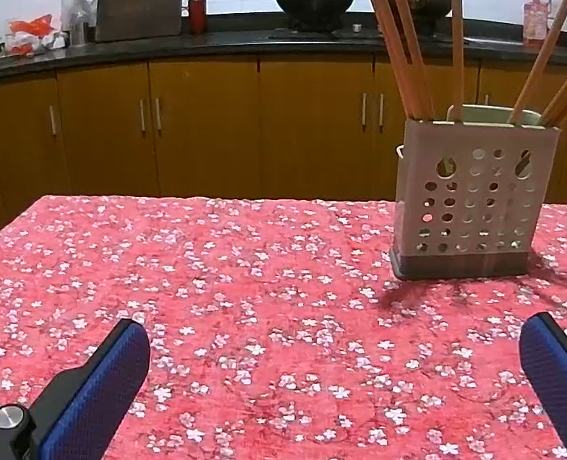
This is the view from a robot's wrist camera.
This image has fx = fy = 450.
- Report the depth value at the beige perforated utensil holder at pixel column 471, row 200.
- About 34.8 centimeters
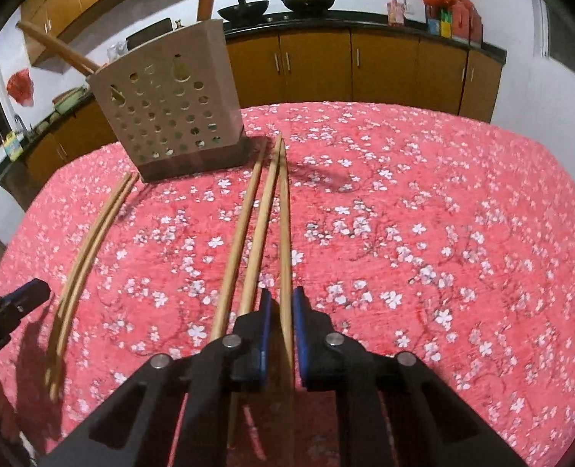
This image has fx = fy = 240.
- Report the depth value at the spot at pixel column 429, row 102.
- About 112.9 centimeters
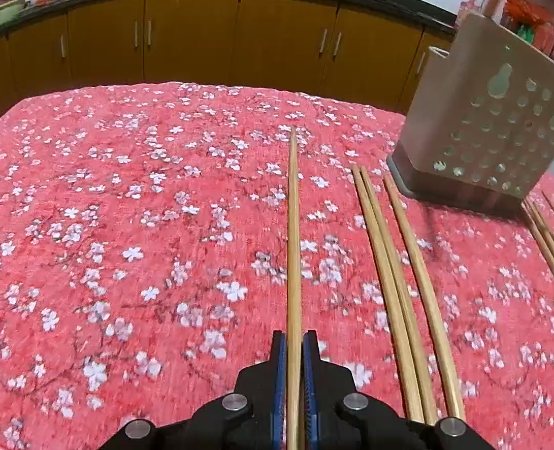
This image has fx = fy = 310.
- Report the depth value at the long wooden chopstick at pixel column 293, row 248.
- About 16.2 centimeters
